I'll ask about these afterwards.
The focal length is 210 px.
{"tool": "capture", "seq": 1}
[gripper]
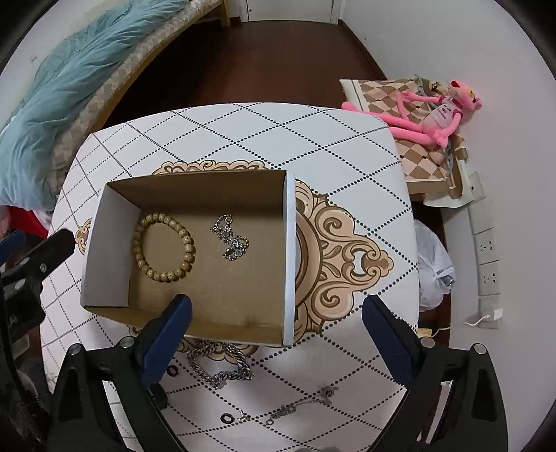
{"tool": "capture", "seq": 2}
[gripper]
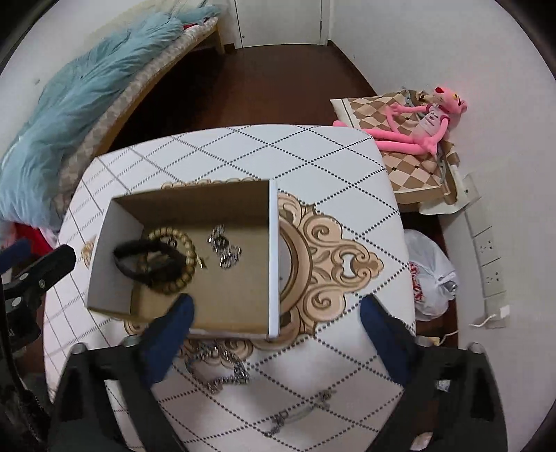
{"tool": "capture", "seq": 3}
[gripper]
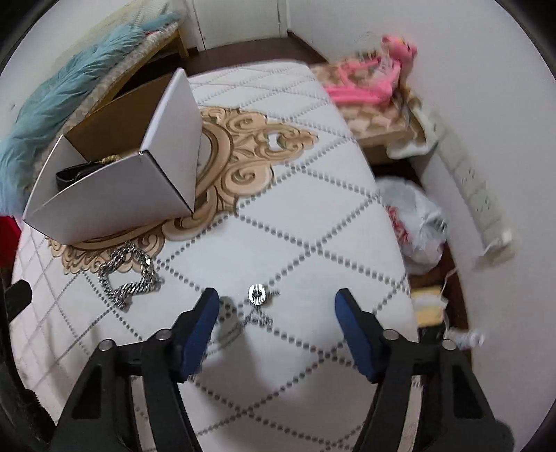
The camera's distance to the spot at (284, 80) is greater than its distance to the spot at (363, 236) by 0.09 m.
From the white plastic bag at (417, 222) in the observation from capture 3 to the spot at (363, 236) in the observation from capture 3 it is 0.39 m.
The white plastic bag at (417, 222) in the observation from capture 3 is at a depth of 0.42 m.
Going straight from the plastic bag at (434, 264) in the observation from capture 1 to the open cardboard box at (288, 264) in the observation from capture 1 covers 0.54 m.
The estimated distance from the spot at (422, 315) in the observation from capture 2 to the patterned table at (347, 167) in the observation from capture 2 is 0.54 m.
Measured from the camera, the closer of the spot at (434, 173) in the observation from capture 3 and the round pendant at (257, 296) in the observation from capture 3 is the round pendant at (257, 296) in the observation from capture 3.
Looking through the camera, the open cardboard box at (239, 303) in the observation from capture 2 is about 0.20 m away.
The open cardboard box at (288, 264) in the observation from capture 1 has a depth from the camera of 0.13 m.
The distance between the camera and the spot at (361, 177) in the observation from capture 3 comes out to 0.16 m.
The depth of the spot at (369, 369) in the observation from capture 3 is 0.06 m.
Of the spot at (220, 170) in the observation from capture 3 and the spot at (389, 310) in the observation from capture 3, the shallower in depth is the spot at (389, 310) in the observation from capture 3.
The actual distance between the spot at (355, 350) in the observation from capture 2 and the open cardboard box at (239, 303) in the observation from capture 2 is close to 0.12 m.
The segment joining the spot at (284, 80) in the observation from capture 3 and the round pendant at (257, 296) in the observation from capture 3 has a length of 0.26 m.
